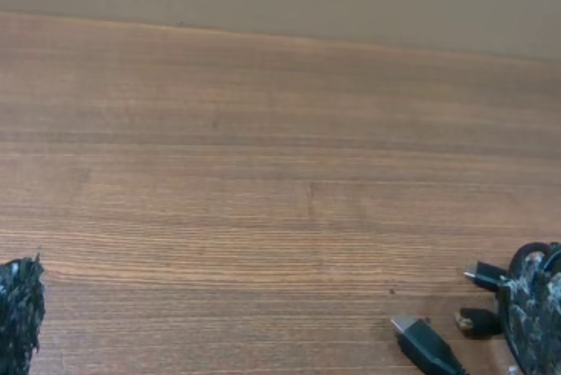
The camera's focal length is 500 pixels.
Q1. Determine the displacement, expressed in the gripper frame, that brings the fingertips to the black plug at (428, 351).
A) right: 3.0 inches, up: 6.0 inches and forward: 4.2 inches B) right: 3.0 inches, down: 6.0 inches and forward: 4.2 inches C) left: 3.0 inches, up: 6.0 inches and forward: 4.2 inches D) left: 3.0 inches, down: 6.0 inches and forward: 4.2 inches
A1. B

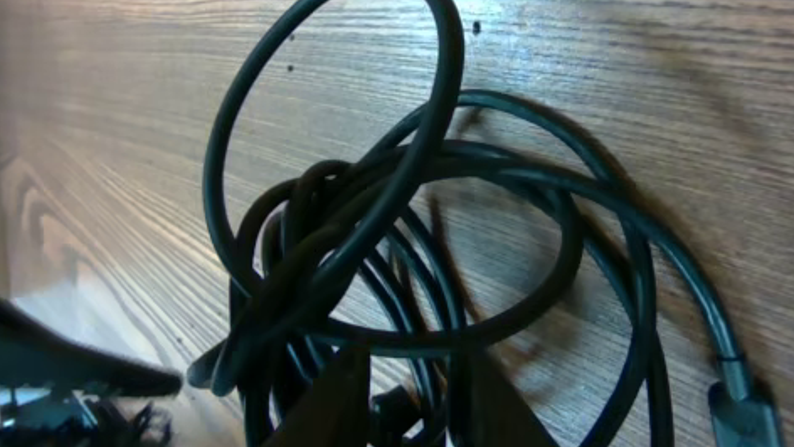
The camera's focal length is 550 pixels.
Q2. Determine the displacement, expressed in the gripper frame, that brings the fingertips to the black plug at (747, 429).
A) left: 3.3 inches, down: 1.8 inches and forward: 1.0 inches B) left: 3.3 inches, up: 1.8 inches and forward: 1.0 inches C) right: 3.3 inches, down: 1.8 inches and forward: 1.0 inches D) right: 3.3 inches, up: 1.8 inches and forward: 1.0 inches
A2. C

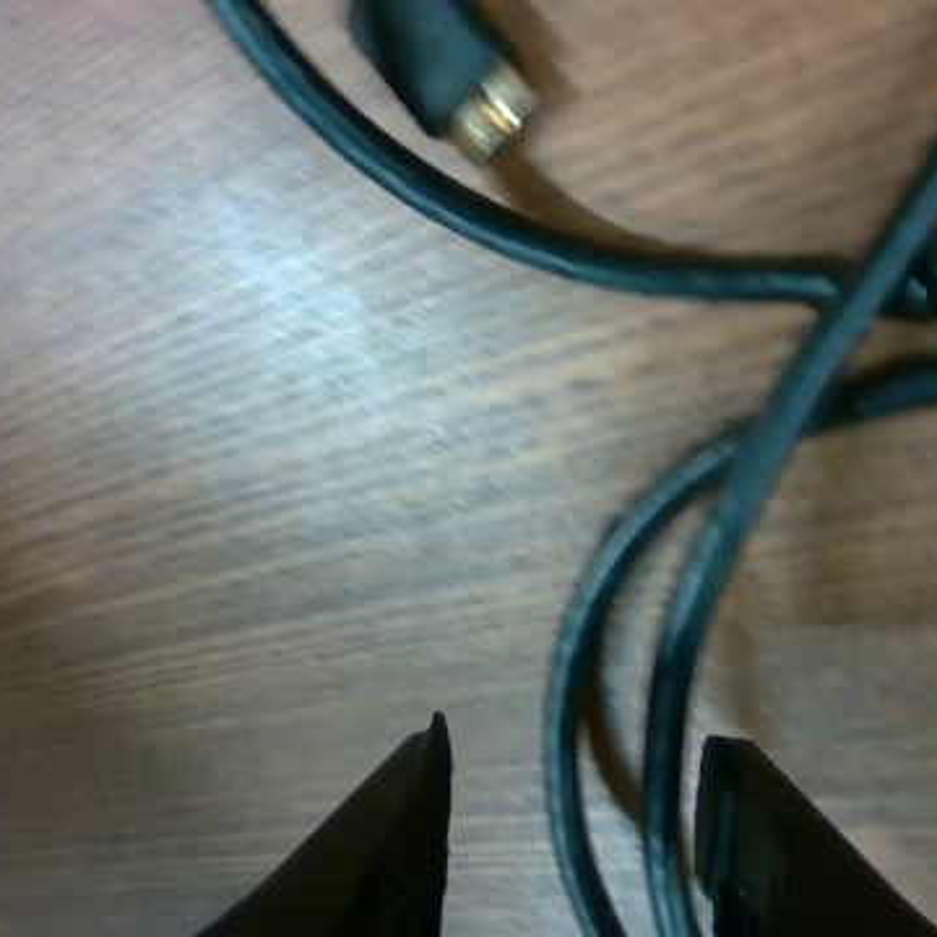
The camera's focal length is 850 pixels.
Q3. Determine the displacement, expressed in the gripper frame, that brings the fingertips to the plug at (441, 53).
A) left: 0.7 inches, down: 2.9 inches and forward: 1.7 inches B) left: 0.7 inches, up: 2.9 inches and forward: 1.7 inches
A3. B

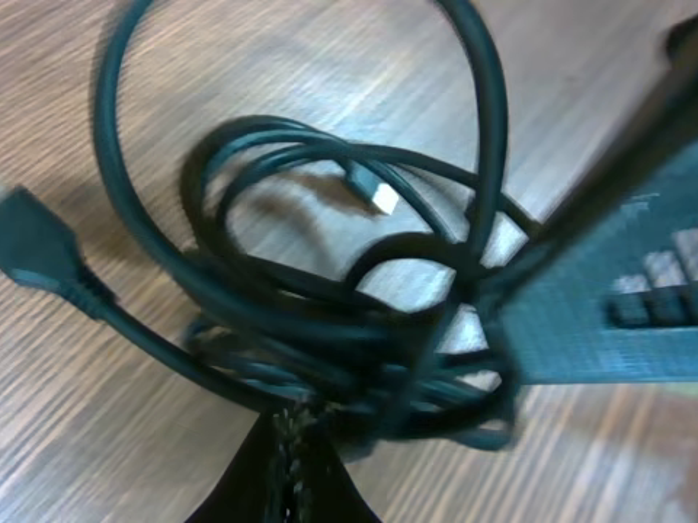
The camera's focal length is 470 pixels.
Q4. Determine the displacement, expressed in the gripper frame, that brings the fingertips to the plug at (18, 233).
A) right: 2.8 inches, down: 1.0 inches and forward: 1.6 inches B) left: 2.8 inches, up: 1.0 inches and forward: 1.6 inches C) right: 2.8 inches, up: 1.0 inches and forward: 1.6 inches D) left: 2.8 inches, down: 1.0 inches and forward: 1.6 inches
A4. B

